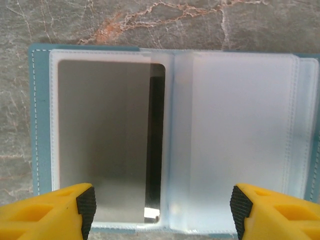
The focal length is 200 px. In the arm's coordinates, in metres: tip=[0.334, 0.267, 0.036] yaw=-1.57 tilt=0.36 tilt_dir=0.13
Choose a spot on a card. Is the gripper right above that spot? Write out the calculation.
Card: pixel (102, 140)
Spot straight below the gripper: (163, 182)
Gap right in the picture ≈ -0.032 m
Gap up in the picture ≈ 0.022 m
Picture right, in the arm's axes = (cos(yaw), sin(yaw)) = (cos(-1.57), sin(-1.57)) = (0.001, -1.000)
Picture up, in the arm's axes = (-sin(yaw), cos(yaw)) = (1.000, 0.001)
Move = gap right × picture right + gap up × picture up = -0.032 × (0.001, -1.000) + 0.022 × (1.000, 0.001) = (0.022, 0.032) m
Target = tip + move = (0.334, 0.267) + (0.022, 0.032) = (0.356, 0.299) m
Distance to move = √(0.022² + 0.032²) = 0.039 m
Lined up (within 0.02 m)? 0.039 ≥ 0.02, so no
